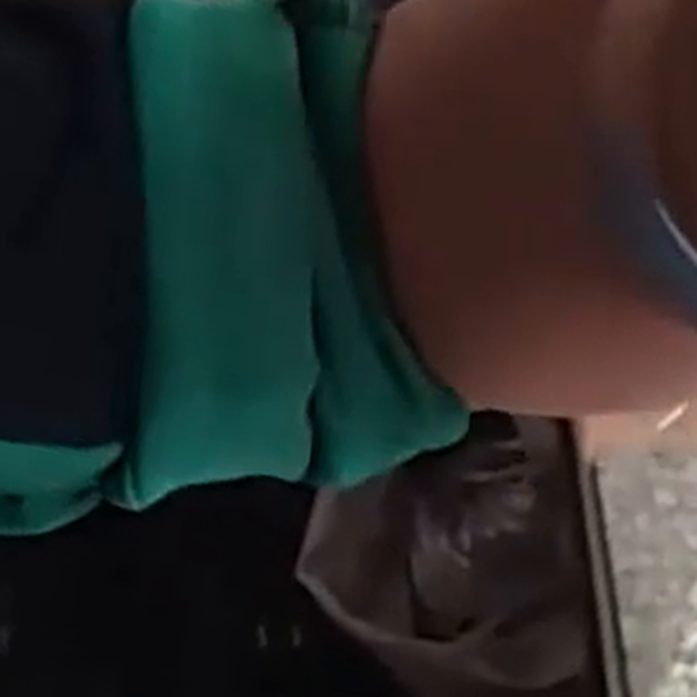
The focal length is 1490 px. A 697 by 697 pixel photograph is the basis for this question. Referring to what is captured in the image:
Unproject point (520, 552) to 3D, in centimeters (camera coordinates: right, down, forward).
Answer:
(9.9, 11.8, 87.1)

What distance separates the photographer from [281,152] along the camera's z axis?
0.276 metres

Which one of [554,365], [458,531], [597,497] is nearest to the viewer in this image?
[554,365]

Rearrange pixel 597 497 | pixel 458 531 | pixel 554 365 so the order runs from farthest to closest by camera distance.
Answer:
pixel 458 531
pixel 597 497
pixel 554 365

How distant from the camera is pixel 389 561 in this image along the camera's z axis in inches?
37.53

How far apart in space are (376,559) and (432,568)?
0.048 metres

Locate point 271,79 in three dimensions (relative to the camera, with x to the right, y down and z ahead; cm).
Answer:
(-1.4, -5.0, 27.5)

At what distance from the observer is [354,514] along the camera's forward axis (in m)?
0.925

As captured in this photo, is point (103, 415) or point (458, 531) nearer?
point (103, 415)

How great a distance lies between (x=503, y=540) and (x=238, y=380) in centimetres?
59.8

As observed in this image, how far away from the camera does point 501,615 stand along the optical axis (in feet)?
3.002

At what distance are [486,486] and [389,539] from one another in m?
0.074

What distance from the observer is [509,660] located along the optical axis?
2.882 feet

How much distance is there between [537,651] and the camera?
2.884ft

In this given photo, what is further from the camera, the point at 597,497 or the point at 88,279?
the point at 597,497

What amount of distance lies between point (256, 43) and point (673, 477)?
0.764ft

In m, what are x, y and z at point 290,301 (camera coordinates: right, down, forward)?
(-0.011, -0.009, 0.279)

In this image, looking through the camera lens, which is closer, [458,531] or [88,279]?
[88,279]

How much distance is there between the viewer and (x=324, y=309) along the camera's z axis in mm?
279

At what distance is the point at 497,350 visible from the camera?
0.283 meters

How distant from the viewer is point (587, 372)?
0.279 meters

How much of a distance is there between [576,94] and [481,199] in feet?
0.136
